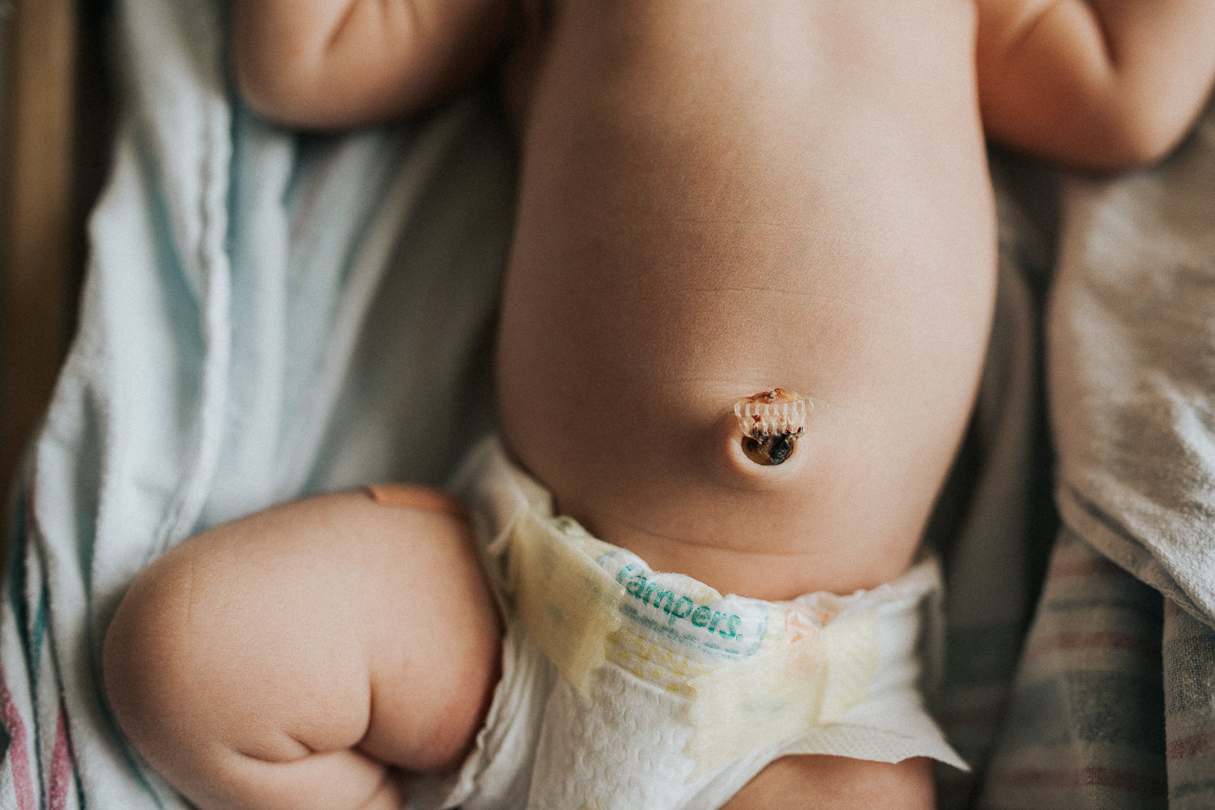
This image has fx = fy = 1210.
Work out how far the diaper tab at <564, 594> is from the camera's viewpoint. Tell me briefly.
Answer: About 32.6 cm from the camera.
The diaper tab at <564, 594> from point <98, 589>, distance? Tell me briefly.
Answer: Around 13.4 cm, point to point.
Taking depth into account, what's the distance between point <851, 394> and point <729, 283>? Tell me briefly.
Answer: Around 4.5 cm.
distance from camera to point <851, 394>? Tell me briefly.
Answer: Maybe 32.5 cm.
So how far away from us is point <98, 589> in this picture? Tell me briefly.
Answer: Roughly 34.3 cm.
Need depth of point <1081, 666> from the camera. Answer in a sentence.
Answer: Its depth is about 34.2 cm.
